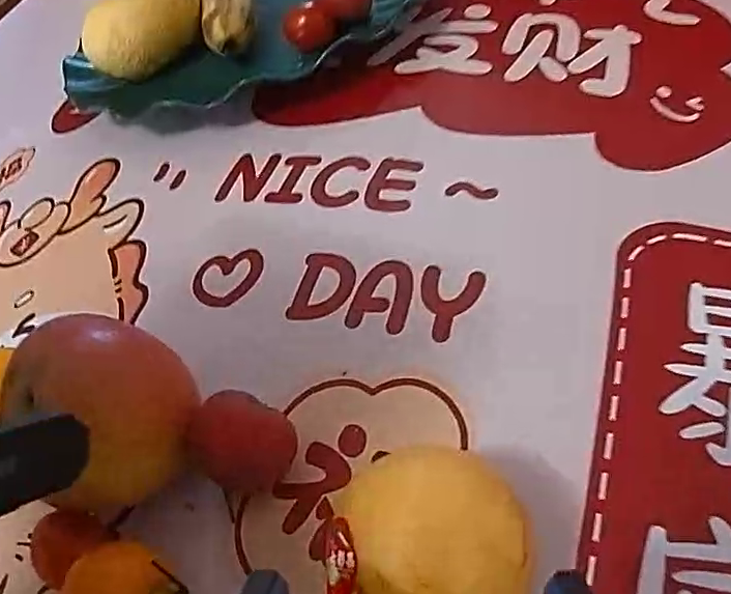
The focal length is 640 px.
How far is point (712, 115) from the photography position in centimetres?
26.6

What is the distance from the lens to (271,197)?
0.279 metres

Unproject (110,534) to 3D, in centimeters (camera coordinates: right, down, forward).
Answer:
(-8.7, 7.6, 18.9)

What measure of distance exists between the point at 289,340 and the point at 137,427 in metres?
0.072

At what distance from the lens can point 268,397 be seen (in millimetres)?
218

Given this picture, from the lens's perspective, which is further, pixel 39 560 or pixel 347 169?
pixel 347 169

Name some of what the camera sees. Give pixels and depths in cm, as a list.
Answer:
- sticker [341, 559]: 13.7 cm

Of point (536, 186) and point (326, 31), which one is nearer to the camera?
point (536, 186)

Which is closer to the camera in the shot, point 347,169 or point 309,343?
point 309,343

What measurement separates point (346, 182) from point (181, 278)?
81 mm

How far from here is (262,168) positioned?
0.293 metres

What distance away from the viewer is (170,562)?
189 mm

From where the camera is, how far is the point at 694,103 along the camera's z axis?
27.2cm

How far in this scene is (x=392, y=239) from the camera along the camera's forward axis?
24.9 centimetres

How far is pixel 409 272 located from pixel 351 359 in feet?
0.137

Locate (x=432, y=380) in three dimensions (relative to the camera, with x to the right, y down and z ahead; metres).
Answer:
(0.022, 0.028, 0.209)

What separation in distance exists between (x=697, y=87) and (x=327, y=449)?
0.826 feet

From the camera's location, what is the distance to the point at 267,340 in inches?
9.18
